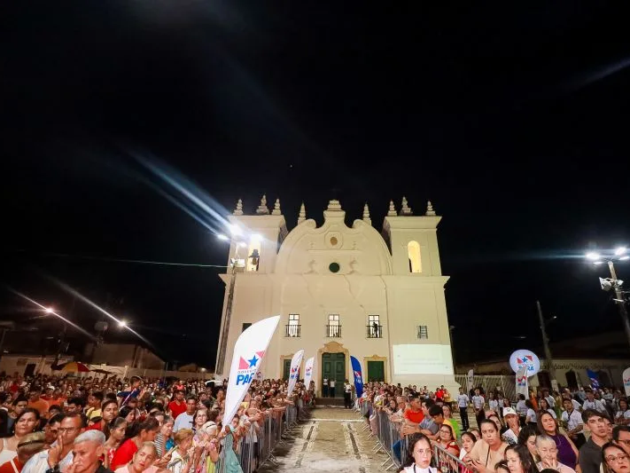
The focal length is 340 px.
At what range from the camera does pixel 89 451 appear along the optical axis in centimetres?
345

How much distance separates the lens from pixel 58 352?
91.9 ft

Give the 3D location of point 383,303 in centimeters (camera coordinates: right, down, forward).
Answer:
(550, 543, 2683)

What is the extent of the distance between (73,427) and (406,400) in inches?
306

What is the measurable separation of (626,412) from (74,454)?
13.6m

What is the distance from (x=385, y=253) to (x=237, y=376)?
78.9ft

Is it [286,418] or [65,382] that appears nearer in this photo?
[286,418]

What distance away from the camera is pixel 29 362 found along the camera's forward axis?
104ft

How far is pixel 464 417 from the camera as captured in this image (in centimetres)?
1477

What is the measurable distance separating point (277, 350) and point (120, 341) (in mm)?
27530

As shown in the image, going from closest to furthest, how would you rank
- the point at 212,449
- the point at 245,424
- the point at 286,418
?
the point at 212,449, the point at 245,424, the point at 286,418

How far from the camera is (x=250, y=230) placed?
2991 centimetres

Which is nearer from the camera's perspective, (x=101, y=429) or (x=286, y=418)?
(x=101, y=429)

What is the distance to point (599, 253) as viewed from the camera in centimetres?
1237

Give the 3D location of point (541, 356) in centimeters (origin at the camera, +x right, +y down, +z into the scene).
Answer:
(2402, 1271, 3476)

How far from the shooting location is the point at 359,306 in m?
26.7

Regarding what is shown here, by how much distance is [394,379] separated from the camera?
23989 mm

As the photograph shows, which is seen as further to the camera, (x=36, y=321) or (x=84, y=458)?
(x=36, y=321)

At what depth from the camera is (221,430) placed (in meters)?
5.31

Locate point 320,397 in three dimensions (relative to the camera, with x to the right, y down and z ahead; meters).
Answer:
(0.44, 11.35, 23.89)

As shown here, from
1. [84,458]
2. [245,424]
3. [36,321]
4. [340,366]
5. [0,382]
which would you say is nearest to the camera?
[84,458]

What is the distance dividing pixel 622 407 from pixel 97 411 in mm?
14254

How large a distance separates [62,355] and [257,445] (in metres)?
37.8
